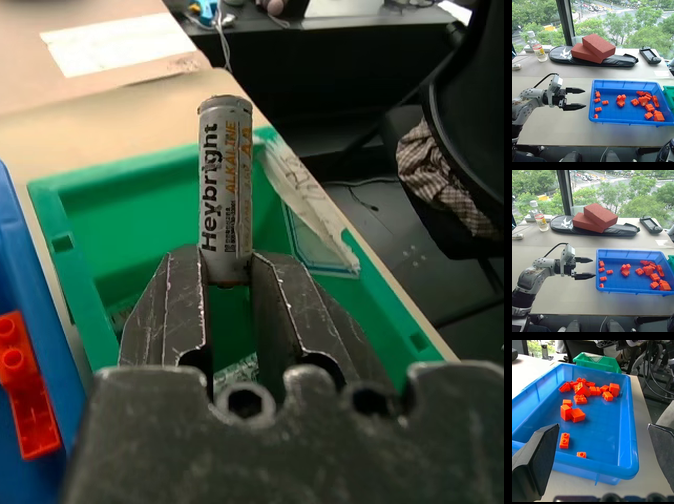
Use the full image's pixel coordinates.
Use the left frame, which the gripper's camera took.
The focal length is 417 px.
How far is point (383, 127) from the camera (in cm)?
103.4
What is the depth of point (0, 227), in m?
0.178
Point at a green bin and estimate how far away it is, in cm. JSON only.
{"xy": [128, 225], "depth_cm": 19.8}
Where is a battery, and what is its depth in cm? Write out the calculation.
Location: (223, 189)
Edges: (226, 96), (226, 286)
Apparent span = 286 − 96 = 190 px
Physical span ≈ 4.7 cm
Depth = focal length × physical span / apparent span = 417 × 4.7 / 190 = 10.3 cm
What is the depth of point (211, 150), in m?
0.103
